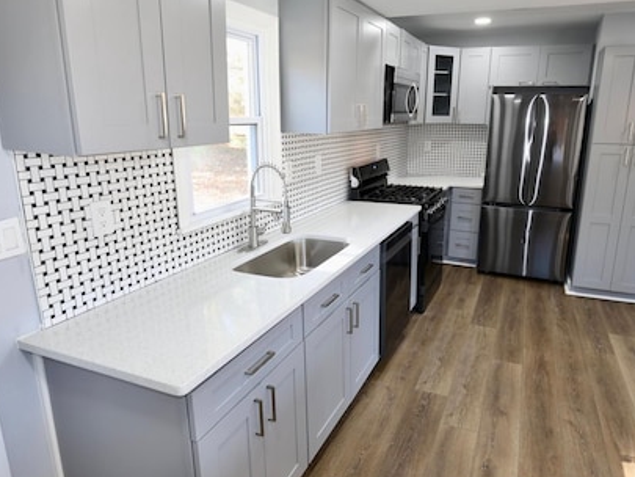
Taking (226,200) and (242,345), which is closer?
(242,345)

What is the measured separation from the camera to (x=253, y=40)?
2.42m

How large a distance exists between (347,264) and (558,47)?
364cm

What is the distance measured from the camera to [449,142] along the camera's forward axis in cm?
501

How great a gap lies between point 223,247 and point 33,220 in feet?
3.09

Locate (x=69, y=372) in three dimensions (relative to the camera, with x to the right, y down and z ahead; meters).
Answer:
(-0.76, 0.41, 1.45)

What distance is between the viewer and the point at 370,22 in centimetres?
290

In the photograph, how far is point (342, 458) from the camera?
214 centimetres

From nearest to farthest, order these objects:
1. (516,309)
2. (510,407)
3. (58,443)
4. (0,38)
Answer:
(0,38)
(58,443)
(510,407)
(516,309)

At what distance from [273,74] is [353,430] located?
2.00 m

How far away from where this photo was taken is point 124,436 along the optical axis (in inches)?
55.4

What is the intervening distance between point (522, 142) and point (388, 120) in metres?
1.35

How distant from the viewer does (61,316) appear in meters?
1.56

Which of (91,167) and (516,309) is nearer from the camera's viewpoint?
(91,167)

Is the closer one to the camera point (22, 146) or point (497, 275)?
point (22, 146)

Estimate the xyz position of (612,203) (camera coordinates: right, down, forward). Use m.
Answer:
(2.55, -0.31, 3.56)

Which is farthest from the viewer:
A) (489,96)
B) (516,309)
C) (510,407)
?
(489,96)

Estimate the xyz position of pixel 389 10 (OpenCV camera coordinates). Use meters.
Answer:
(0.51, -1.59, 2.98)

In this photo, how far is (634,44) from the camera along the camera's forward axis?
3308 mm

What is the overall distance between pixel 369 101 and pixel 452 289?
201 centimetres

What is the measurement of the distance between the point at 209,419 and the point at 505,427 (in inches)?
67.4

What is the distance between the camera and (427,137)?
506 cm

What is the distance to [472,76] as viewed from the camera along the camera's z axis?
177 inches
